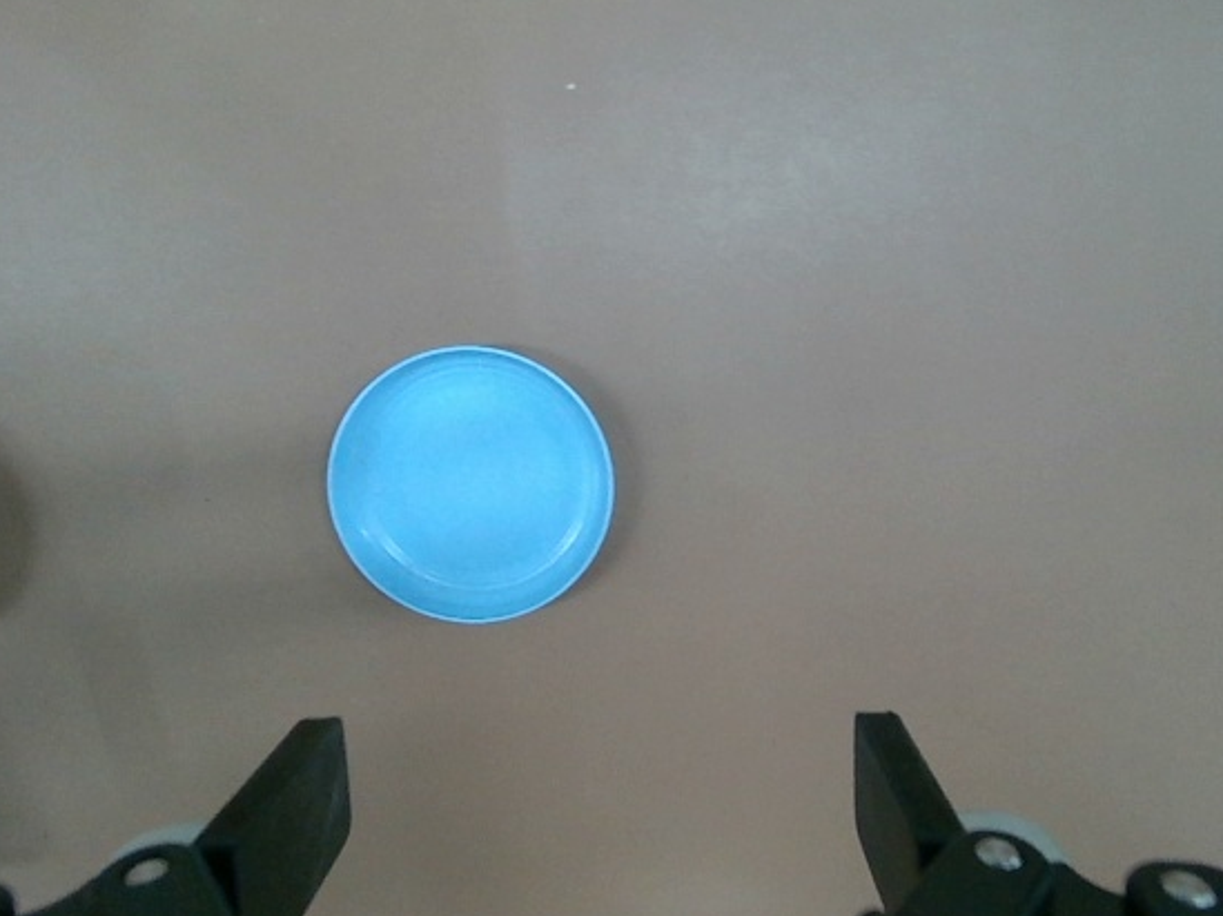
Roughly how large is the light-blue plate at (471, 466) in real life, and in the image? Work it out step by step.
True span ≈ 19.6 cm
Edge pixels: (370, 384), (570, 584)
Span in pixels = √((570 - 370)² + (584 - 384)²) = 283 px
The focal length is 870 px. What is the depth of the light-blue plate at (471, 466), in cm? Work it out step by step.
Distance from the camera = focal length × true span / span in pixels = 870 × 19.6 / 283 = 60.3 cm
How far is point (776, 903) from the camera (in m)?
0.68
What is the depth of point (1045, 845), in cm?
68.3
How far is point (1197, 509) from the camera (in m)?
0.65
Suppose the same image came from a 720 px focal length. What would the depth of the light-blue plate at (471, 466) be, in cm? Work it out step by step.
Distance from the camera = focal length × true span / span in pixels = 720 × 19.6 / 283 = 49.9 cm
